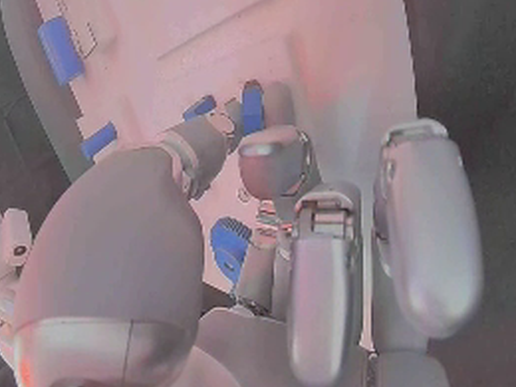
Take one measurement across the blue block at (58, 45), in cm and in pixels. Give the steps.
True size ≈ 6.3 cm
Opposite edges: (49, 20), (72, 79)
Apparent size = √((72 − 49)² + (79 − 20)²) = 63 px
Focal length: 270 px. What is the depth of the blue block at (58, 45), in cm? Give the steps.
Distance = focal length × true size ÷ apparent size = 270 × 6.3 ÷ 63 = 27.0 cm
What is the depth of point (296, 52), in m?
0.125
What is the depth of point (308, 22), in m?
0.115
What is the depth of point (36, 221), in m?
0.985
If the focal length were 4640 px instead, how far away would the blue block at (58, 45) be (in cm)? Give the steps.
Distance = focal length × true size ÷ apparent size = 4640 × 6.3 ÷ 63 = 464.0 cm
